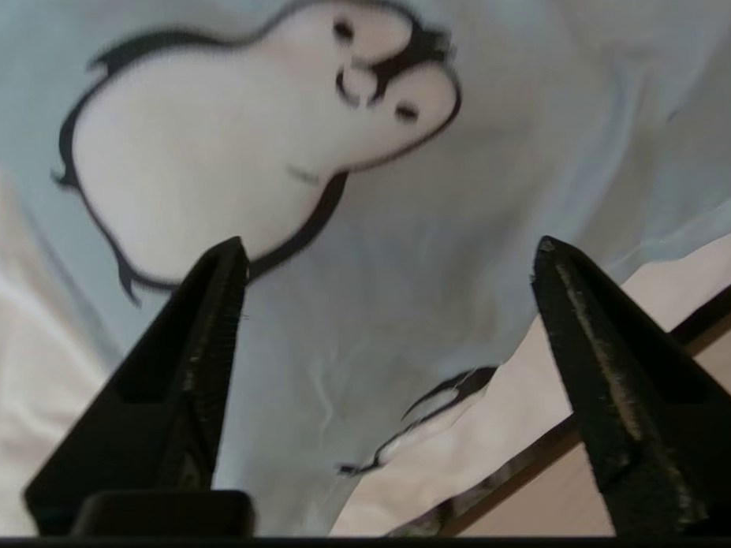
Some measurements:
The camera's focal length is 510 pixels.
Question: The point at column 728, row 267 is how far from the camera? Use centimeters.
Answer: Approximately 29.3 cm

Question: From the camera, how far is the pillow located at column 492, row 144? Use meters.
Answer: Approximately 0.254 m

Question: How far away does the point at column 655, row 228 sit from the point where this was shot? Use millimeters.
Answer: Approximately 257 mm

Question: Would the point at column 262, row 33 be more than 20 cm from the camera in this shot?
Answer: Yes

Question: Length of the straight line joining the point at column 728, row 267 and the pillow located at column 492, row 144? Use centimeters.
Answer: Approximately 16.0 cm

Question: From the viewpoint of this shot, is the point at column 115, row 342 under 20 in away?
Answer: Yes

